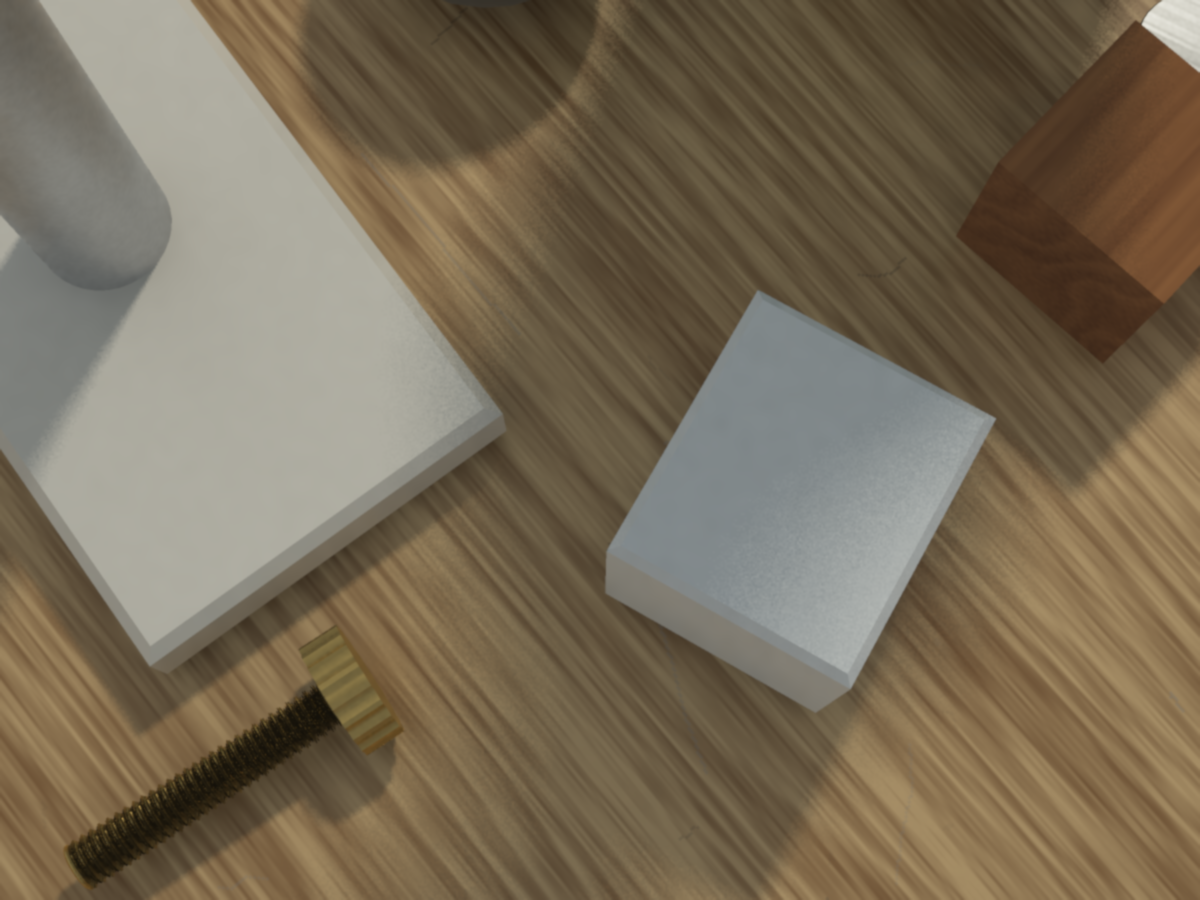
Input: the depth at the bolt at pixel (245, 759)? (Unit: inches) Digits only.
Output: 10.3
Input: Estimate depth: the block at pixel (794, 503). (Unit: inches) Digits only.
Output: 9.4
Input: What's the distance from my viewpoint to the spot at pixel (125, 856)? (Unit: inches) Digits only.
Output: 10.2
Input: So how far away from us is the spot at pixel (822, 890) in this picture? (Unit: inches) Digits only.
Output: 10.6
